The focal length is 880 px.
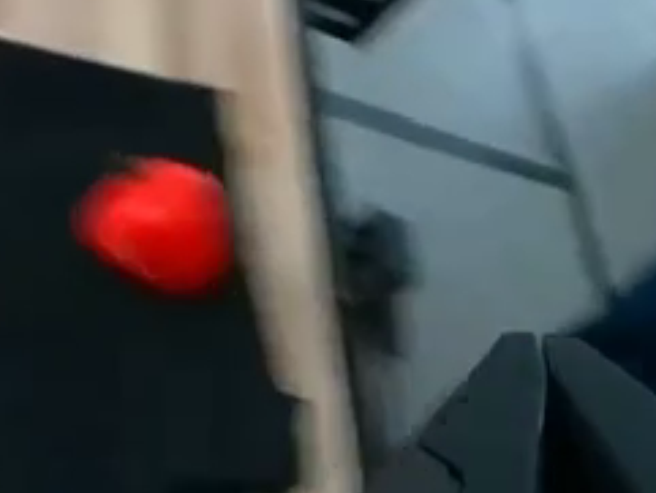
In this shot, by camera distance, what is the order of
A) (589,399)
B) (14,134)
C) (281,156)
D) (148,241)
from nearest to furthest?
(589,399) → (148,241) → (14,134) → (281,156)

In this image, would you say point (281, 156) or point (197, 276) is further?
point (281, 156)

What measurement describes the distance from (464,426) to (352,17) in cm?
88.1

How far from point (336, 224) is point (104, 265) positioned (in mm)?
158

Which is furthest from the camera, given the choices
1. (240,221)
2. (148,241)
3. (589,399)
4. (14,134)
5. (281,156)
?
(281,156)

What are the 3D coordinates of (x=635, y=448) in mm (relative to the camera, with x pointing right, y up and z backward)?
(26, -17, -71)

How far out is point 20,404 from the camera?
1.299 feet

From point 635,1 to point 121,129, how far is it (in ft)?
10.868

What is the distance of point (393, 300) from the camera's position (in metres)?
0.502

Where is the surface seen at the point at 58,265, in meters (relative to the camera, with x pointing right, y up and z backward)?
(-0.122, -0.008, -0.434)

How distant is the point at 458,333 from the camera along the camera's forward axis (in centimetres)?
188.6

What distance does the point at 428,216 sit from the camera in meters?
1.999

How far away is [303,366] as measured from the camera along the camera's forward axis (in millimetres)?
491

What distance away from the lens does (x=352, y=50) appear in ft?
6.973

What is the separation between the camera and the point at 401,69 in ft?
7.265

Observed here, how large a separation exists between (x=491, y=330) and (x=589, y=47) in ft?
4.630

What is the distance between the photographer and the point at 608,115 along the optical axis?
2.765m

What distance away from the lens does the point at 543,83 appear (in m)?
2.609

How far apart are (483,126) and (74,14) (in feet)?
6.197

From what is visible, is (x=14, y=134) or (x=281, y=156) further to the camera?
(x=281, y=156)

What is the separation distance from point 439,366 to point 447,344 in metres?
0.061

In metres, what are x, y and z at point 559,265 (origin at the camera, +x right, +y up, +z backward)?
(0.599, -0.050, -2.222)

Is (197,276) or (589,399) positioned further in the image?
(197,276)
